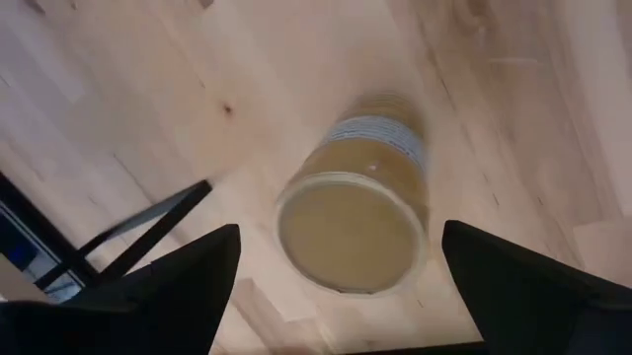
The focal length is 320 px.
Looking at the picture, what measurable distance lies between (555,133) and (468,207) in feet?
0.219

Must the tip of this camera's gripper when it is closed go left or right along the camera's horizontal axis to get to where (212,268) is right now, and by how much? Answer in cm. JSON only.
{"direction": "left", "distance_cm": 3.8}

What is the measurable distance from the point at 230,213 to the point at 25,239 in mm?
299

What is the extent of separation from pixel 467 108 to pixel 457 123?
0.010 m

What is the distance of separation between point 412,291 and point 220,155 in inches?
7.67

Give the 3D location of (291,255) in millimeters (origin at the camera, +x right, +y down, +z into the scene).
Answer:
(-11, 30, 129)

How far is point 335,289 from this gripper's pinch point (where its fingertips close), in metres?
0.033

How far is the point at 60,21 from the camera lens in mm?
241

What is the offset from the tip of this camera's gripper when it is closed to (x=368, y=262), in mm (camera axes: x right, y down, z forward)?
(8, 11, 9)

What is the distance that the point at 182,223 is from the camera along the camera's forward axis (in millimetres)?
315

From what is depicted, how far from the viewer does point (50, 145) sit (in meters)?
0.317

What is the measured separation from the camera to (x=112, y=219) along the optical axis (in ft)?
1.142

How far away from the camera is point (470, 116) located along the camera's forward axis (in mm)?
189

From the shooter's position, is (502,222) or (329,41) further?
(502,222)

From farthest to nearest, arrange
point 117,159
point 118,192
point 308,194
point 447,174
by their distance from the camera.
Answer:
point 118,192
point 117,159
point 447,174
point 308,194

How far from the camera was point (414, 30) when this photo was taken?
6.90 inches

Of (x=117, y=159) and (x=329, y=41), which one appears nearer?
(x=329, y=41)

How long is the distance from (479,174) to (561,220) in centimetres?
6.0

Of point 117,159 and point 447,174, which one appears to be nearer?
point 447,174

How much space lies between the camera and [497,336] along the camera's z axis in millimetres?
83

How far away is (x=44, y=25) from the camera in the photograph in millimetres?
247

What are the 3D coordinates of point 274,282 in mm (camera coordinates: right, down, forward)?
(-44, 101, 316)

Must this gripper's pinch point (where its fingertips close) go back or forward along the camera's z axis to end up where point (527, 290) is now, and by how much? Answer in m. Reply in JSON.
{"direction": "back", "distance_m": 0.038}

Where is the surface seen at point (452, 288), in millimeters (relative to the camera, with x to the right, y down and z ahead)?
(107, 86, 254)

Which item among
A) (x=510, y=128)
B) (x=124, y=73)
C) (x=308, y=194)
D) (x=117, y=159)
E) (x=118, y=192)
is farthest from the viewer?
(x=118, y=192)

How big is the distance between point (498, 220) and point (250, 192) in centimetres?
18.7

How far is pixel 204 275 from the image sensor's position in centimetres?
7.9
